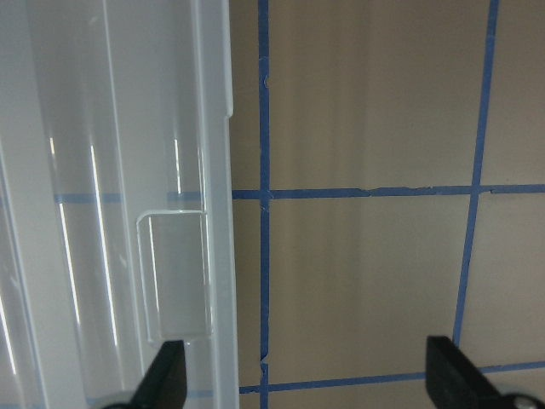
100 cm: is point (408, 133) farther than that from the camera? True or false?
False.

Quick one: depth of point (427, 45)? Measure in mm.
I'd estimate 403 mm.

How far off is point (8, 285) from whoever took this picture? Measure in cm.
Somewhere near 41.2 cm.

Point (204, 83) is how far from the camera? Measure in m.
0.387 m from the camera.

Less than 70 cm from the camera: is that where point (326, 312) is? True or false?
True.

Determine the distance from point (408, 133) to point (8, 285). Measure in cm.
Somewhere around 45.1 cm.

